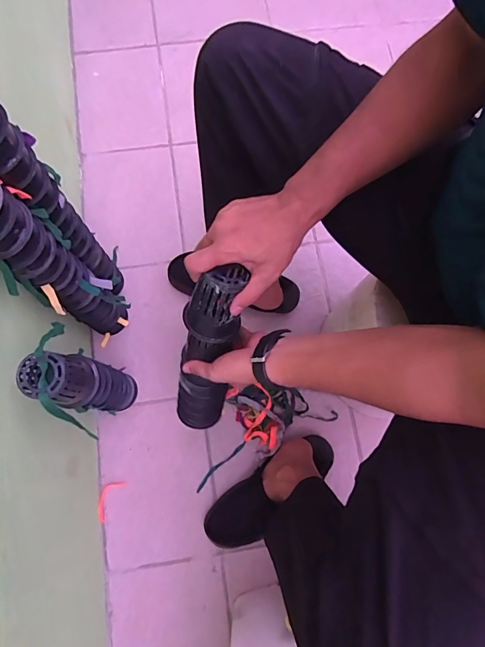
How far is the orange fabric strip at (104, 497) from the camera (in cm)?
77.2
